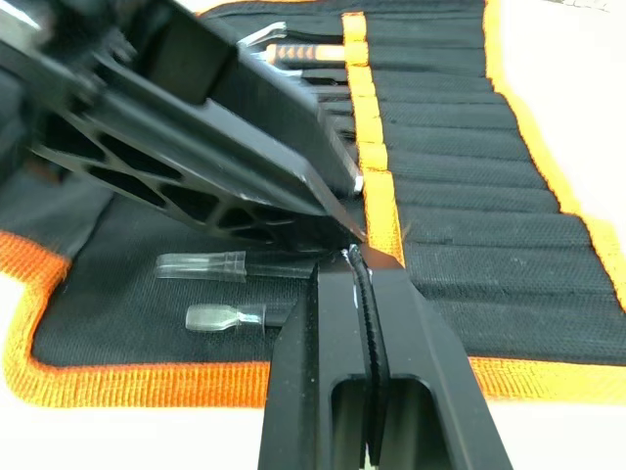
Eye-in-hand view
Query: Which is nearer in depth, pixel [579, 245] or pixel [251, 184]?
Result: pixel [251, 184]
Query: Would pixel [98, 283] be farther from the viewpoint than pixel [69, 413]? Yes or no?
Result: yes
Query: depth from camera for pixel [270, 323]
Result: 110 millimeters
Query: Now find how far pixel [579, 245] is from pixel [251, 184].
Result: 107 millimeters
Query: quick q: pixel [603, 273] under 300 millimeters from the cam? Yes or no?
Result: yes
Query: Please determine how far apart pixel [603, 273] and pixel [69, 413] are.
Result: 159 millimeters
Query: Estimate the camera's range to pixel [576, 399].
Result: 95 millimeters
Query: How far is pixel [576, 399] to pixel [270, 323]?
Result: 83 millimeters
